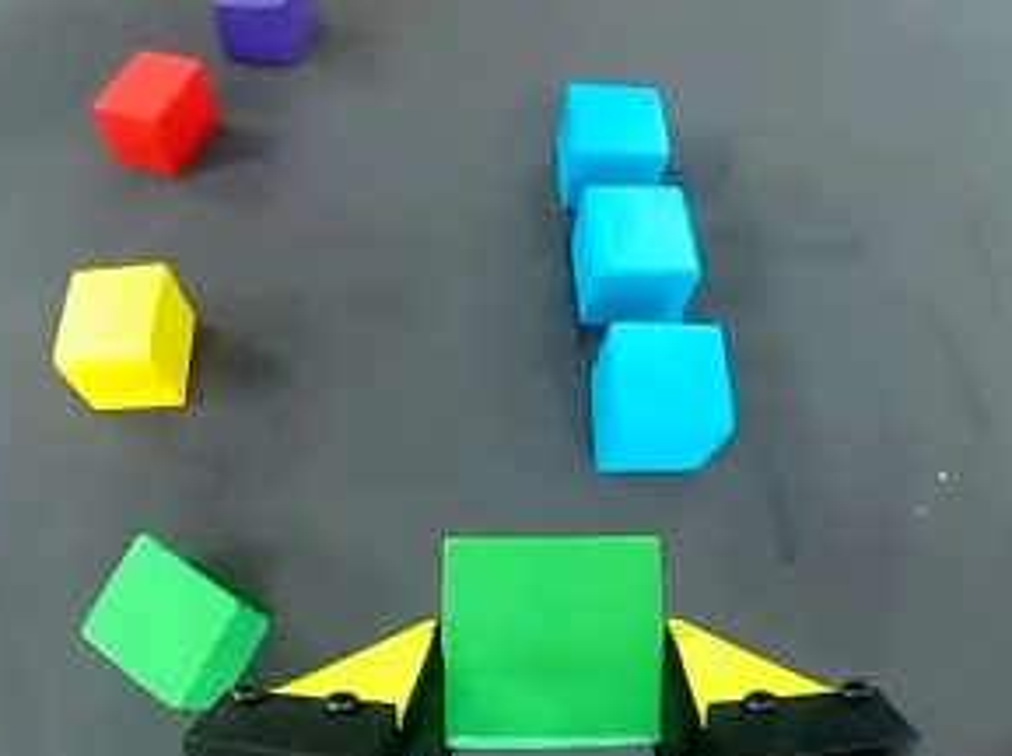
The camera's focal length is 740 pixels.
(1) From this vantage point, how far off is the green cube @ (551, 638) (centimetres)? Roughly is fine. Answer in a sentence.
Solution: Seen from the camera, the green cube @ (551, 638) lies at a depth of 9 cm.
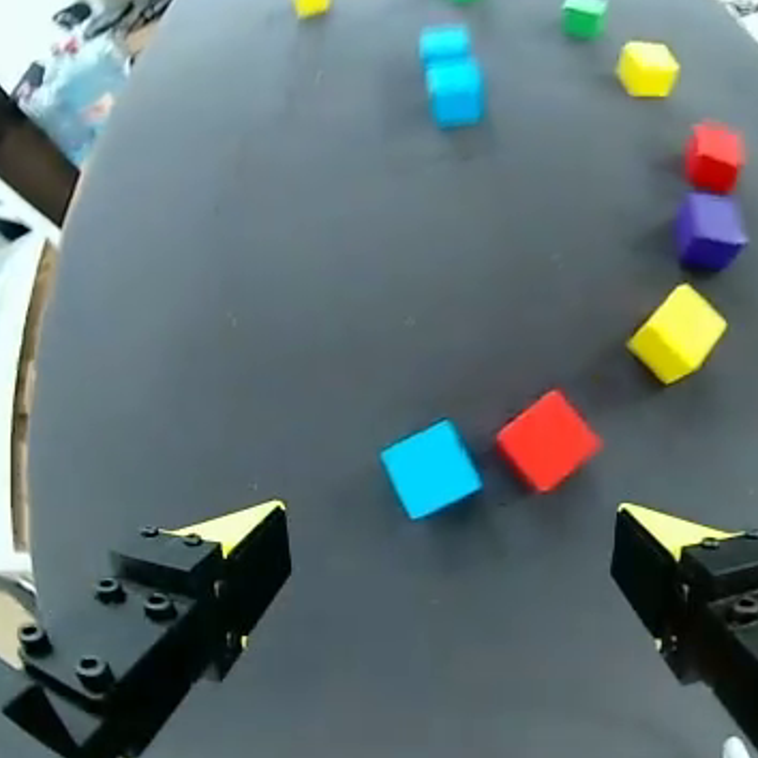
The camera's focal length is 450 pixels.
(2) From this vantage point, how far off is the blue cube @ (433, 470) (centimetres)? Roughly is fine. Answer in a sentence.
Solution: Seen from the camera, the blue cube @ (433, 470) lies at a depth of 17 cm.
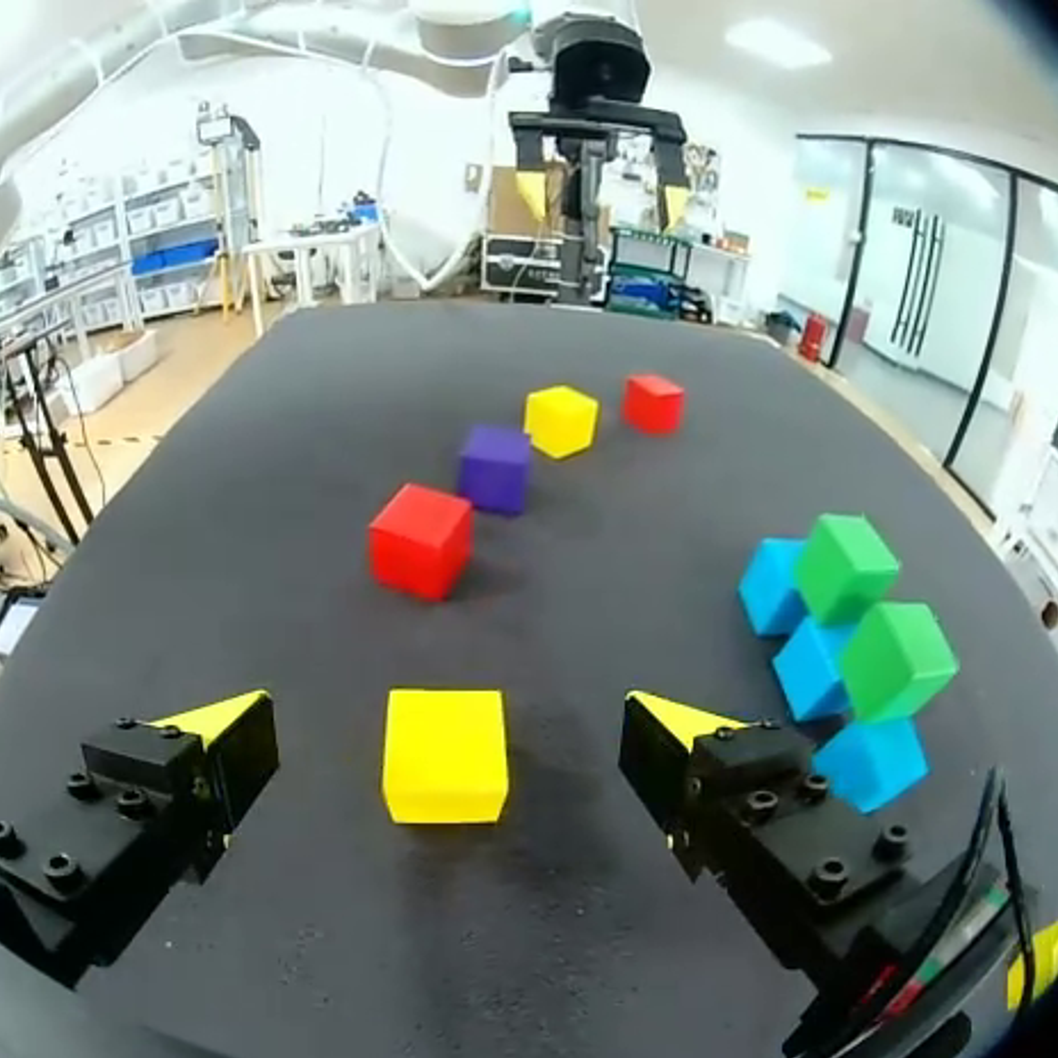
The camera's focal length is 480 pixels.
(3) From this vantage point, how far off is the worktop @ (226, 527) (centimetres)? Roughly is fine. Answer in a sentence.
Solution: Seen from the camera, the worktop @ (226, 527) lies at a depth of 22 cm.
